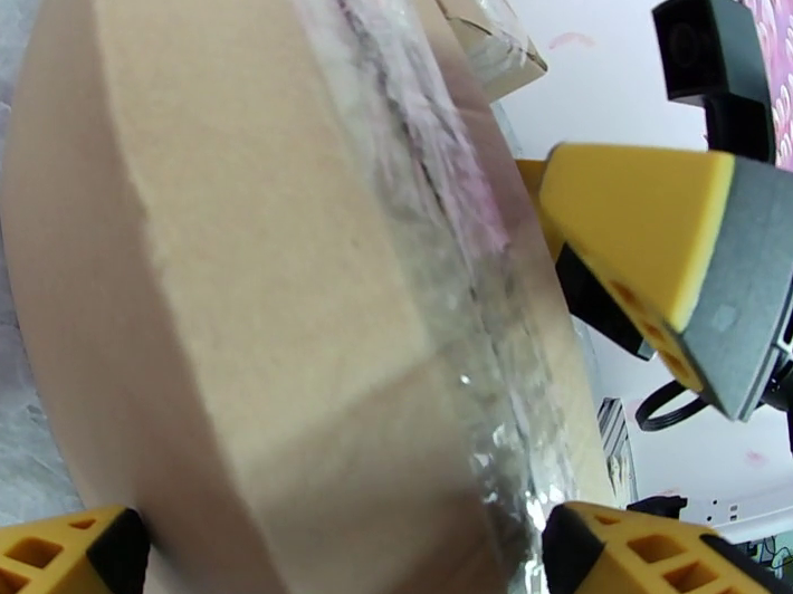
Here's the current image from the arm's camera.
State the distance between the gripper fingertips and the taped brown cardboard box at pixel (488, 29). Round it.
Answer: 8 inches.
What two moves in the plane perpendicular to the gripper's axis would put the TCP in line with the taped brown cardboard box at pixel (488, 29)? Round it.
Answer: 2 inches to the right and 4 inches up.
